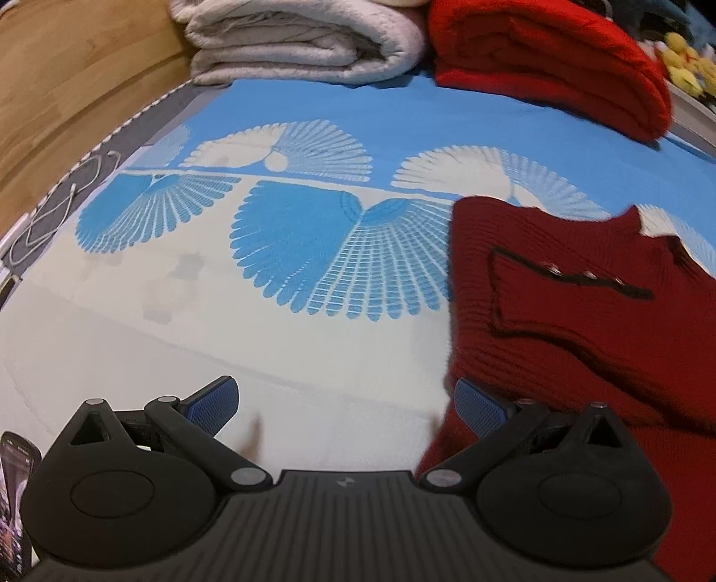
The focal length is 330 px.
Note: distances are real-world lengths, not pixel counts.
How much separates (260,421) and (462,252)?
0.192 metres

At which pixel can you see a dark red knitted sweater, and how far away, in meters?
(581, 313), 0.187 meters

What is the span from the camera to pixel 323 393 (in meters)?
0.215

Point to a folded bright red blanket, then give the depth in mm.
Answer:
[550,67], 441 mm

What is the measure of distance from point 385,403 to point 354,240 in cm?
15.0

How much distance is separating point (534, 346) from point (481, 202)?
0.144 m

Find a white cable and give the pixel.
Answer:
(58, 210)

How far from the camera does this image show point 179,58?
0.625 meters

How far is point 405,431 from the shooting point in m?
0.196

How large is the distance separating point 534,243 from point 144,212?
42.6 centimetres

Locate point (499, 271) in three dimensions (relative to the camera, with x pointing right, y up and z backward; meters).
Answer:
(0.104, 0.019, -0.216)

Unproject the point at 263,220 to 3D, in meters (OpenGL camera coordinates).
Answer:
(-0.086, 0.078, -0.321)

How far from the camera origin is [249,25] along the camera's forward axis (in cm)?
51.4

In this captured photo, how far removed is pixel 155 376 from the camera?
0.740 feet

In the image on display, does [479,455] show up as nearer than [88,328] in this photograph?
Yes

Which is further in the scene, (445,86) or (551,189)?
(445,86)

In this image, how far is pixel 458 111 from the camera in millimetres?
476

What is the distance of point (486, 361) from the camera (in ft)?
0.607

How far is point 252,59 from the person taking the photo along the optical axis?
586 millimetres

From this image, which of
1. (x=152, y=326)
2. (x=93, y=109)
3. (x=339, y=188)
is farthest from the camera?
(x=93, y=109)
